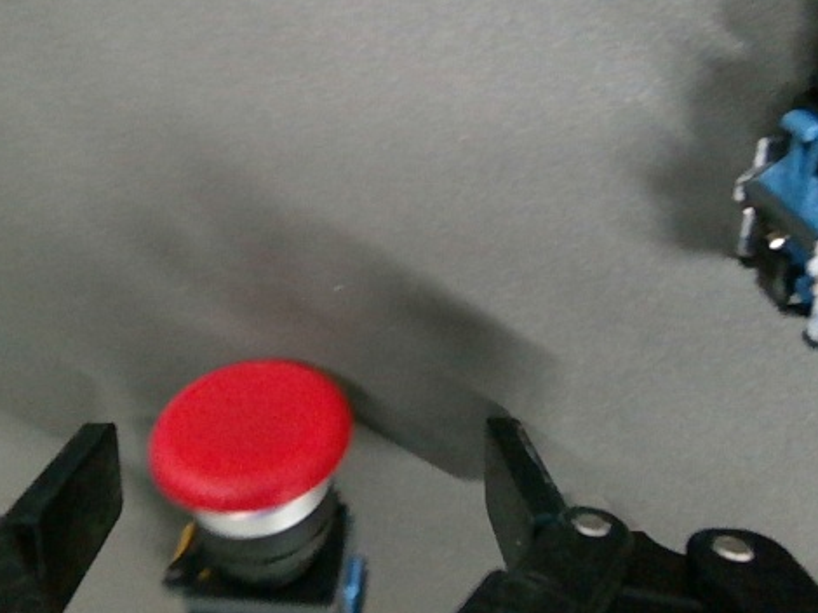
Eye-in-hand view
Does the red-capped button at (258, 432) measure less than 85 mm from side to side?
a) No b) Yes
b
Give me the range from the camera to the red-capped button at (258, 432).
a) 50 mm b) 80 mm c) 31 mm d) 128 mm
d
